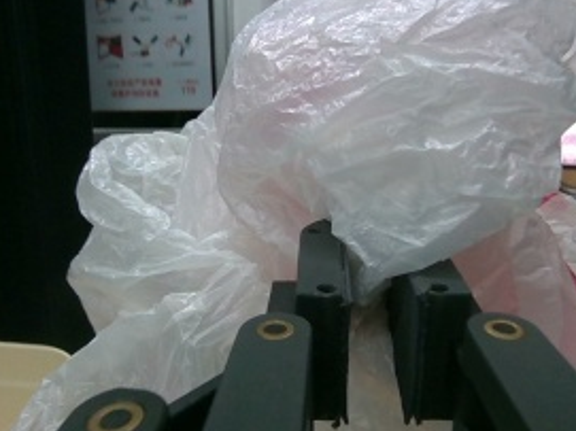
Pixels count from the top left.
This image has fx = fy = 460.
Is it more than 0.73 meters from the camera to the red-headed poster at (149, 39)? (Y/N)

Y

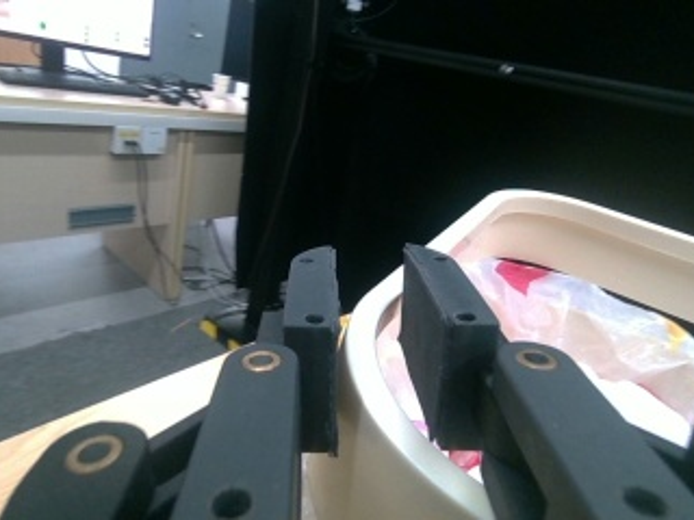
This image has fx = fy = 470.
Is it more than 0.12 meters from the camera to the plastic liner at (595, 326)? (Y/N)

Y

